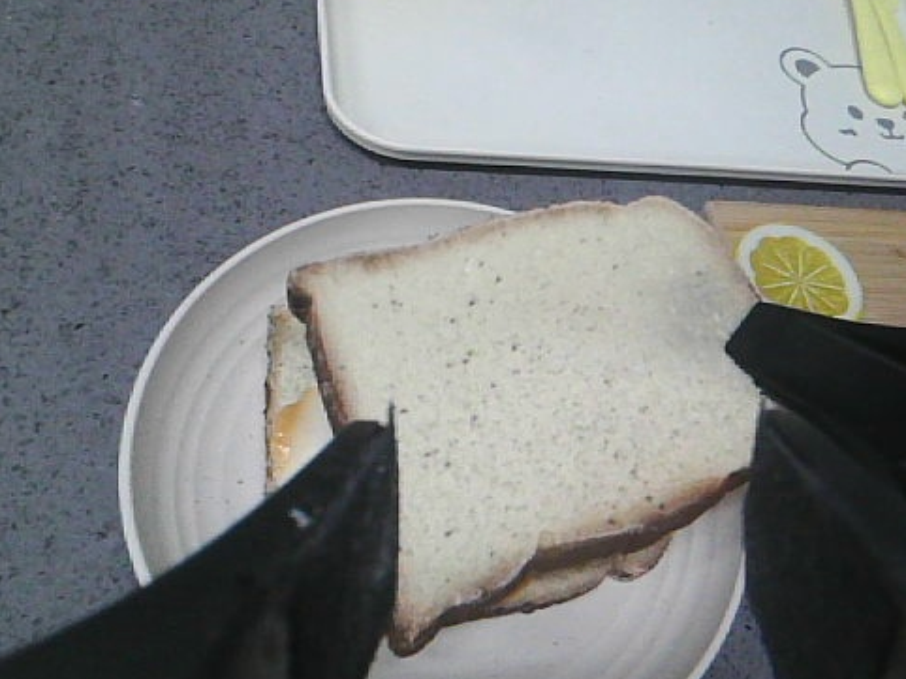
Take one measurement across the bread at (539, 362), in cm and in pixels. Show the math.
Actual span ≈ 10.4 cm
Endpoints: (498, 221), (598, 558)
Span in the image = √((598 - 498)² + (558 - 221)²) = 352 px
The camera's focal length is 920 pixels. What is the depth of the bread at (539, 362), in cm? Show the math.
Depth = focal length · actual span / span in the image = 920 · 10.4 / 352 = 27.2 cm
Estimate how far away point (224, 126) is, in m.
0.374
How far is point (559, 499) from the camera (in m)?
0.240
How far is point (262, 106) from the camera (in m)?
0.387
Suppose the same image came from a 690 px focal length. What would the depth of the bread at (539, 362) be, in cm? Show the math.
Depth = focal length · actual span / span in the image = 690 · 10.4 / 352 = 20.4 cm
